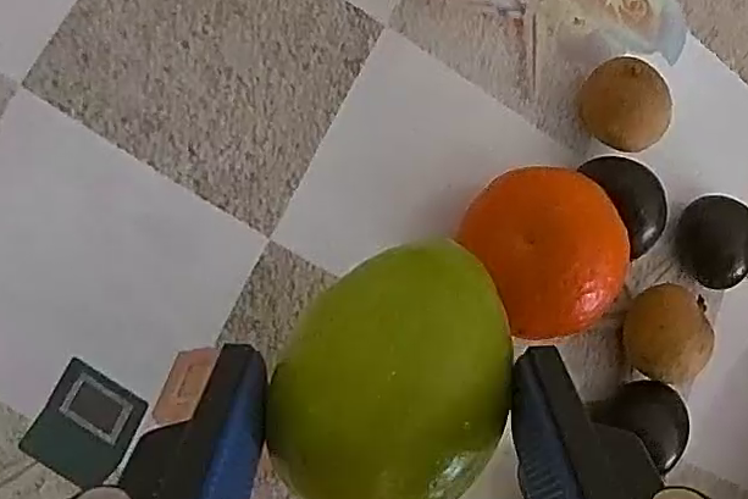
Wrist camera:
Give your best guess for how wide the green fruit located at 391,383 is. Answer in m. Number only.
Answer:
0.046
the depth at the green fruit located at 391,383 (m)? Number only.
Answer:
0.110
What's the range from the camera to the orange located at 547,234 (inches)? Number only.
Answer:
6.2
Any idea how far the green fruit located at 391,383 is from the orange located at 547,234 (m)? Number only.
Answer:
0.062
